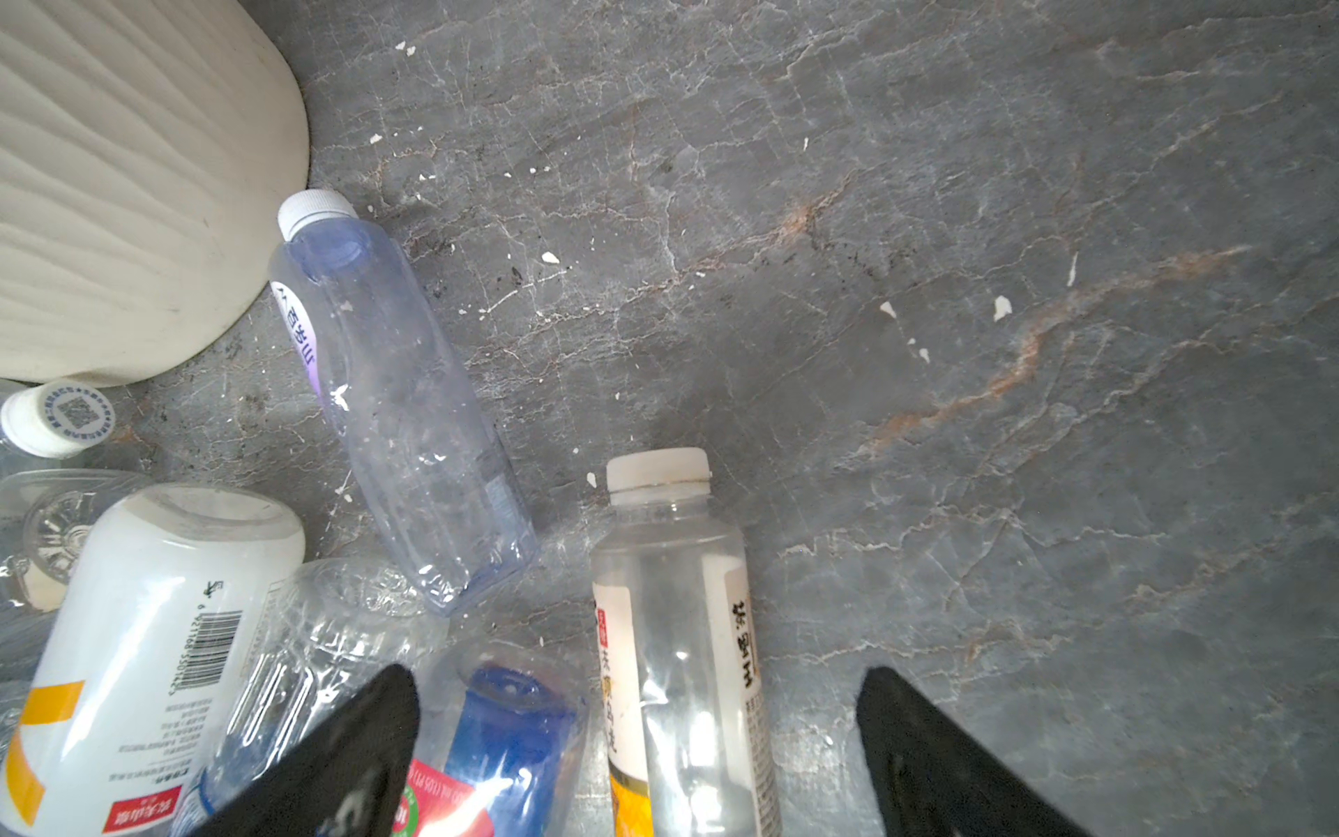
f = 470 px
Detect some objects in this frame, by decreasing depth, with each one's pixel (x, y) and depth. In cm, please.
- clear plastic bottle: [437, 480], 17.8 cm
- clear plastic bottle: [337, 623], 16.7 cm
- white plastic bottle: [137, 679], 16.1 cm
- blue labeled plastic bottle: [512, 725], 15.9 cm
- clear plastic bottle: [687, 743], 15.0 cm

